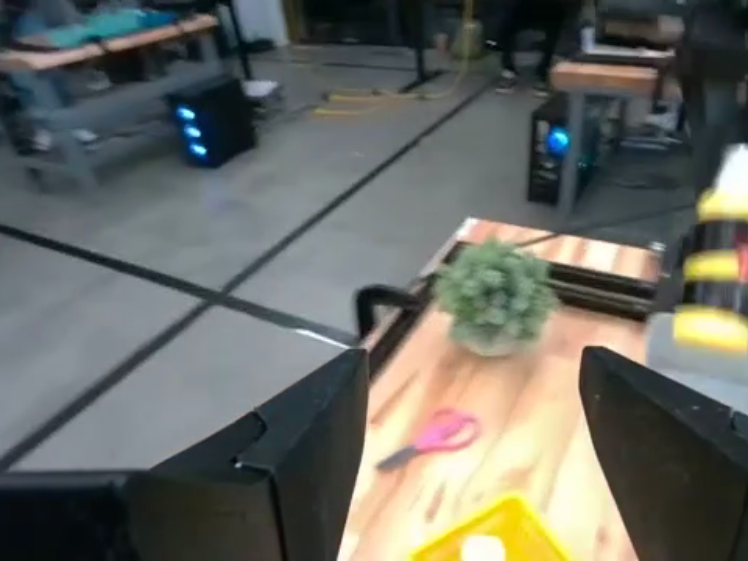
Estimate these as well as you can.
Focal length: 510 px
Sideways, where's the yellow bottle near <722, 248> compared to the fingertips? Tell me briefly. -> Should be 12.4cm right.
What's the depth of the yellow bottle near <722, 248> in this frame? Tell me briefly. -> 23.6cm or so.
